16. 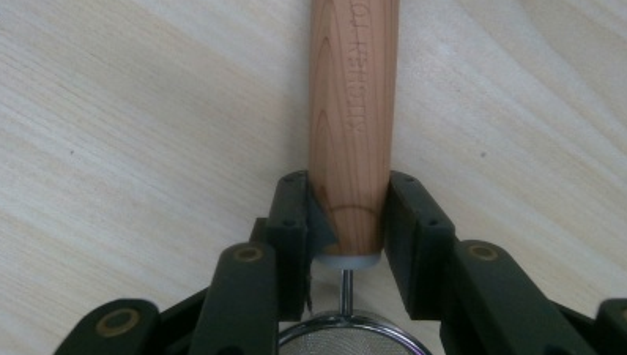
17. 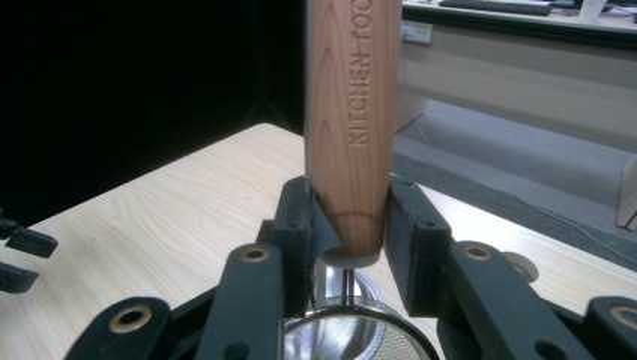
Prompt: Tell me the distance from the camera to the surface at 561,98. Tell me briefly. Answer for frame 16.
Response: About 4.7 in.

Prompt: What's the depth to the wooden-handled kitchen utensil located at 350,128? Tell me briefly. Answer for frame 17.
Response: The depth is 3.5 in.

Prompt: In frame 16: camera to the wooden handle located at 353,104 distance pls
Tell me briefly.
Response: That's 3.3 in.

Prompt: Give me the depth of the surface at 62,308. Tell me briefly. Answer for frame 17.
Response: Depth: 14.1 in.

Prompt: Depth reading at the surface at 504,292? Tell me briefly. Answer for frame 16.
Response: Maybe 2.4 in.

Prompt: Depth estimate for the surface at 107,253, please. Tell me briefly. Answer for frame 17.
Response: Depth: 16.6 in.

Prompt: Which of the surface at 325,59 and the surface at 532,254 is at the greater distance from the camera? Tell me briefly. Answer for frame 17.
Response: It would be the surface at 532,254.

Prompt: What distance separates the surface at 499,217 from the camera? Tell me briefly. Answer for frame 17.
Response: Approximately 18.5 in.

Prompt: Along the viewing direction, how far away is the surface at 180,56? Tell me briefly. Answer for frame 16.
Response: Maybe 4.4 in.

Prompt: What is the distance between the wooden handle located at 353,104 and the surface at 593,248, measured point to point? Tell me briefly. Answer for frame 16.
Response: I get 4.7 in.

